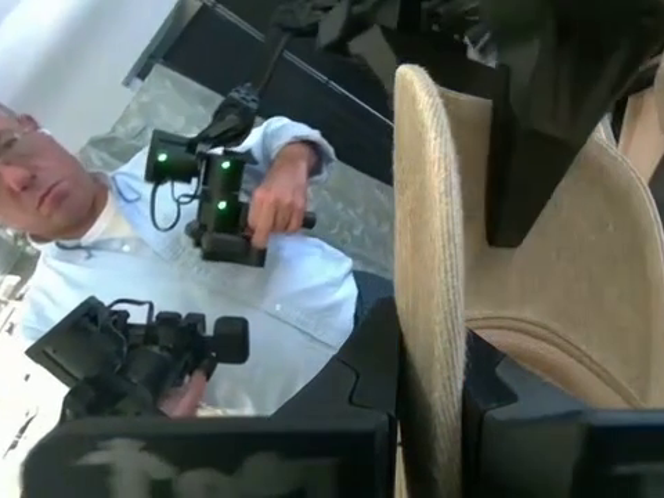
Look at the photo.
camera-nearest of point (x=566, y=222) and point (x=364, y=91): point (x=566, y=222)
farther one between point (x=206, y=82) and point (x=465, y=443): point (x=206, y=82)
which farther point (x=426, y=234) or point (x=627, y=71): point (x=627, y=71)
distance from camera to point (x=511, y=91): 11.6 centimetres
